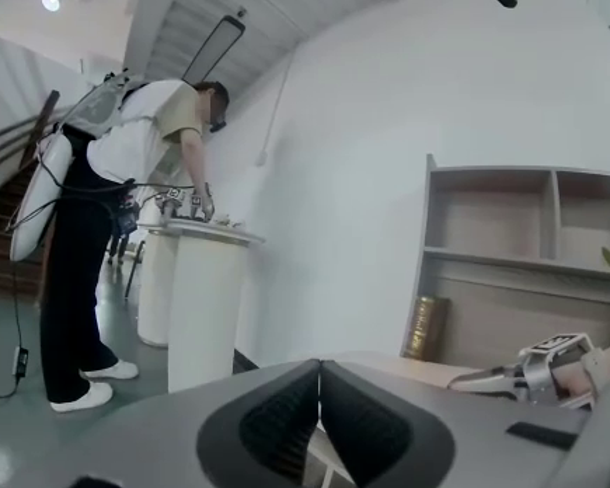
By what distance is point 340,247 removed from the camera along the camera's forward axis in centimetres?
81.9

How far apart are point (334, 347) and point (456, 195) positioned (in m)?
0.66

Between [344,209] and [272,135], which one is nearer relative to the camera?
[344,209]

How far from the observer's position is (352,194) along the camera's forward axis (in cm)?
82.8

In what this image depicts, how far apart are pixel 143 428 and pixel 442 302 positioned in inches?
22.55

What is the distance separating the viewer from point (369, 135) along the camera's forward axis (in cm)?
82.5

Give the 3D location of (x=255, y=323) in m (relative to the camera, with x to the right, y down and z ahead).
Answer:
(-0.268, 0.427, 1.088)

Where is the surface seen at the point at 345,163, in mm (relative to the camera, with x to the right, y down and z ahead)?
(173, -351, 883)

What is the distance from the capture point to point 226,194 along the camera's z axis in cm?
165.5

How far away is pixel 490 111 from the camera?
1.645ft

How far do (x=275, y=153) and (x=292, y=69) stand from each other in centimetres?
82.7

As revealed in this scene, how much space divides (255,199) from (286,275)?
1.921ft

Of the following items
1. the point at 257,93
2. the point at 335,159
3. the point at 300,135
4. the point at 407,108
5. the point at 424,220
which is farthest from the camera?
the point at 257,93

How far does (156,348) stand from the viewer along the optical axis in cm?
109.6

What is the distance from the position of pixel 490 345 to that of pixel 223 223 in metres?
1.45

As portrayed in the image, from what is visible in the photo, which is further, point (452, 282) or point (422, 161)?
point (422, 161)

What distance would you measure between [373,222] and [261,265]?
0.66 meters

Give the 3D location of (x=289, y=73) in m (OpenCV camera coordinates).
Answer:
(-0.130, -1.339, 1.434)

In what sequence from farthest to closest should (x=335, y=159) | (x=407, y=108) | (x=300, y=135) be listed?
1. (x=300, y=135)
2. (x=335, y=159)
3. (x=407, y=108)

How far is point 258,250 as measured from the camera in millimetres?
1189

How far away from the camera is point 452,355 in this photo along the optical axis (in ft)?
1.51

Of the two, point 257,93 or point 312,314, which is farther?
point 257,93

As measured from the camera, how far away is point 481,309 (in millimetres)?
442
